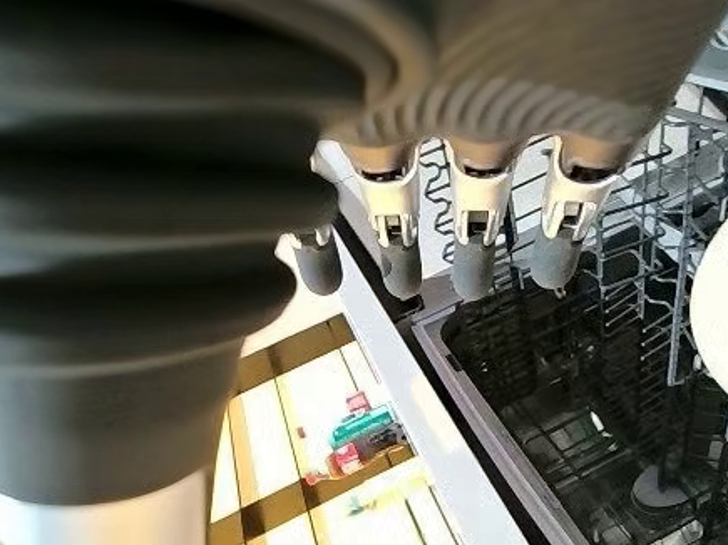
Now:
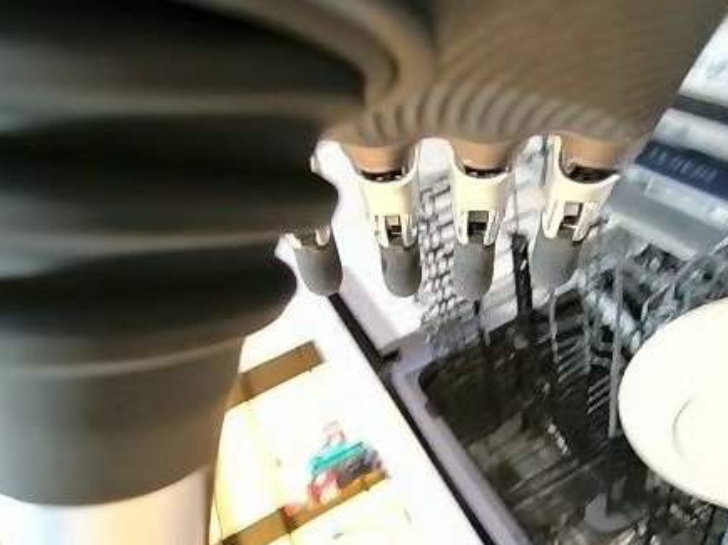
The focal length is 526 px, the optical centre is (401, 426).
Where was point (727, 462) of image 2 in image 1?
out of view
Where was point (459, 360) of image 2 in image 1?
[489, 307]
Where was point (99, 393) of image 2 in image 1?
on the gripper
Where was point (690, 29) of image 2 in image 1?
on the gripper
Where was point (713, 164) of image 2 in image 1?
out of view
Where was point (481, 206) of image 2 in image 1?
on the gripper
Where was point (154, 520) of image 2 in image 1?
on the gripper
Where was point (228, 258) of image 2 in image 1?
on the gripper
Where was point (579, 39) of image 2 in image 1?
on the gripper
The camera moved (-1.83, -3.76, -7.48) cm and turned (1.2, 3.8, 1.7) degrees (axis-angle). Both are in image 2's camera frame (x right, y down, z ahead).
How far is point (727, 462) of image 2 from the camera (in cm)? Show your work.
Match in image 1: out of view, so can't triangulate
Estimated depth ≈ 28.8 cm
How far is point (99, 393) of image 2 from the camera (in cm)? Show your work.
Match in image 1: it moves with the camera, so can't triangulate
Estimated depth ≈ 5.3 cm
